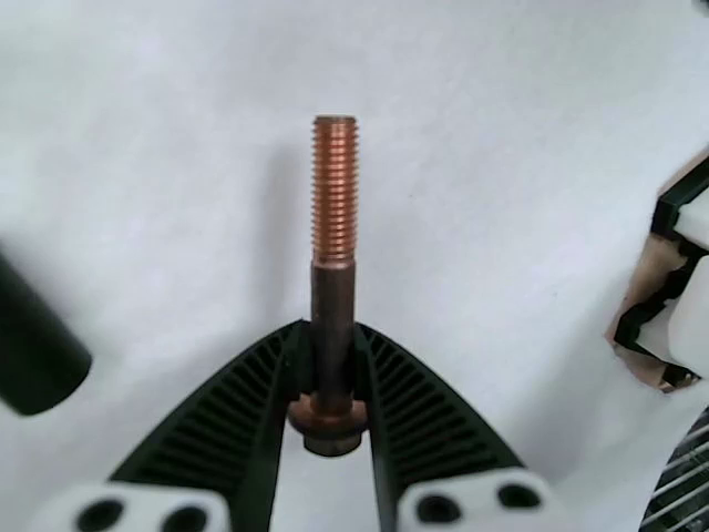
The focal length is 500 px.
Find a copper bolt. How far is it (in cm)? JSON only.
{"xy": [330, 420], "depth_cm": 12.5}
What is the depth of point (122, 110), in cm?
10.9
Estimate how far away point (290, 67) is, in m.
0.118
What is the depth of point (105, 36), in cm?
10.3
